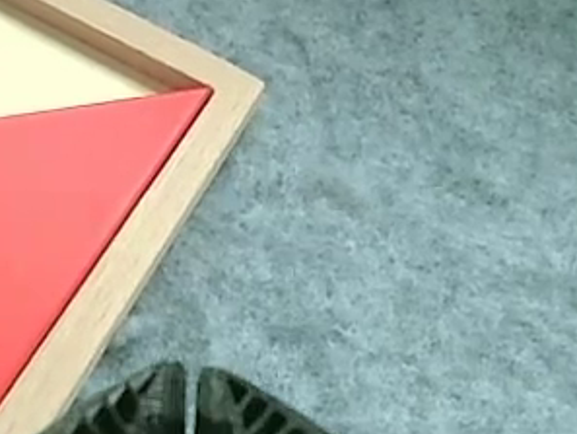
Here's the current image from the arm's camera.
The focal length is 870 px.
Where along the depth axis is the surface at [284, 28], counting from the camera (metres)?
0.241 metres.
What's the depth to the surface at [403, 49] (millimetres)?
247 millimetres.
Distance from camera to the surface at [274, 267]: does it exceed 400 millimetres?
No.
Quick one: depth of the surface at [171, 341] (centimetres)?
18.6 centimetres.
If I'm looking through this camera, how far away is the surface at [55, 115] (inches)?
7.7 inches.
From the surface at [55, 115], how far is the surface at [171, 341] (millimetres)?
58 millimetres.
